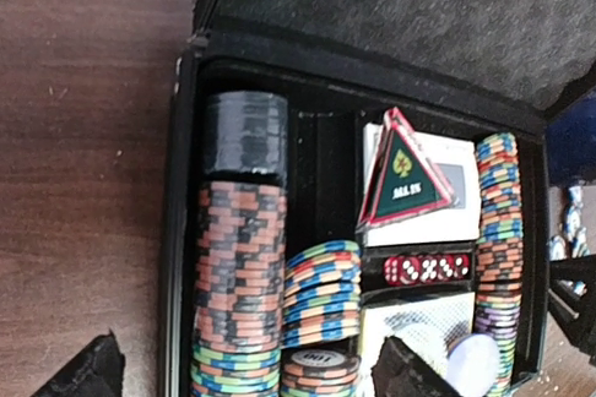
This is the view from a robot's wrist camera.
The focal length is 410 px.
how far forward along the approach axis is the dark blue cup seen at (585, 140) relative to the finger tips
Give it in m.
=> About 0.188m along the axis.
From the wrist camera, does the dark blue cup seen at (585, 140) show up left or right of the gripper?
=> Right.
